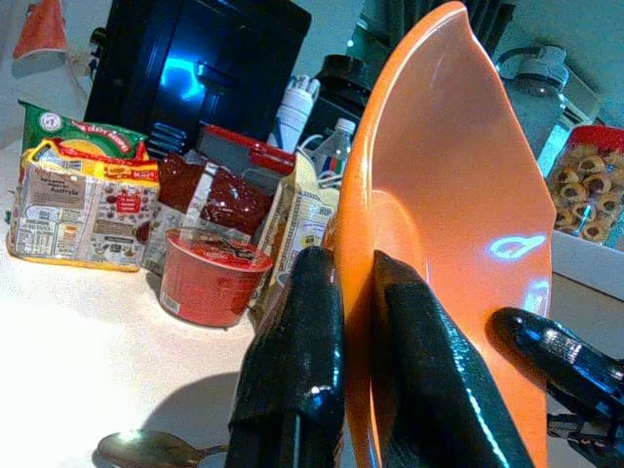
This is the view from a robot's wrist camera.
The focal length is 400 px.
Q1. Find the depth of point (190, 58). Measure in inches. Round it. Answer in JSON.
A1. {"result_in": 24}

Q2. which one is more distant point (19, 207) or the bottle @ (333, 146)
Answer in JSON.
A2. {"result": "bottle @ (333, 146)"}

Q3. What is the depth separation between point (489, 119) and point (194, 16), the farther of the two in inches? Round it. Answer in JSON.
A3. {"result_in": 16}

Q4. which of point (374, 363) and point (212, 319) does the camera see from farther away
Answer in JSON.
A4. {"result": "point (212, 319)"}

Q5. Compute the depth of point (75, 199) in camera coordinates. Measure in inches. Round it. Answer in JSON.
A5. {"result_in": 18}

